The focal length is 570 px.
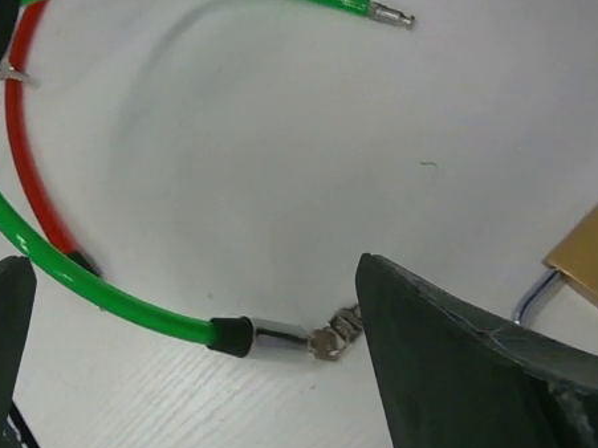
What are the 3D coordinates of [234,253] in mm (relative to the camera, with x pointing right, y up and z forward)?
(-43, -19, 374)

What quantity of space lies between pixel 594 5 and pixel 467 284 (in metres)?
0.193

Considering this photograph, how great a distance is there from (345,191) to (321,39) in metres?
0.119

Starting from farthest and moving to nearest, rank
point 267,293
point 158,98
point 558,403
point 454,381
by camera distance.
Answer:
1. point 158,98
2. point 267,293
3. point 454,381
4. point 558,403

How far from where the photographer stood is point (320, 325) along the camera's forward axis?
0.350 meters

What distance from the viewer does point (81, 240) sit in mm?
399

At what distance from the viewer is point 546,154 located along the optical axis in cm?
35.7

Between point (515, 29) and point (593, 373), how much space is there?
35.0 centimetres

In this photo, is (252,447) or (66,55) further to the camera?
(66,55)

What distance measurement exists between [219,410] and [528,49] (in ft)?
0.960

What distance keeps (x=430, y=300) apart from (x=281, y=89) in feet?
1.029

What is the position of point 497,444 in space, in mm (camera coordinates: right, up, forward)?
(27, -31, 88)

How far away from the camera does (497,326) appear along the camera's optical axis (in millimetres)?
104

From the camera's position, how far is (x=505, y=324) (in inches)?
4.17

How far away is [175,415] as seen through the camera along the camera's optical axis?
348 mm

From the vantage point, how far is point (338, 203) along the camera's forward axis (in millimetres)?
372

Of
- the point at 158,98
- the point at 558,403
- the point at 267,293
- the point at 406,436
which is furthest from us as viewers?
the point at 158,98

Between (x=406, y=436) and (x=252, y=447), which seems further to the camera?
(x=252, y=447)

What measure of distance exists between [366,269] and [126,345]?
0.864ft

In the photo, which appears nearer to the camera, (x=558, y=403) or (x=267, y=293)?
(x=558, y=403)

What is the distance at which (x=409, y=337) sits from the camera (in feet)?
0.392

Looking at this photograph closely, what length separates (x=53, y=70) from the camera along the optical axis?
45.5 cm

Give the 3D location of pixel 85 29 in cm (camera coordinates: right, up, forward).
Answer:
(-18.2, 16.7, 46.2)
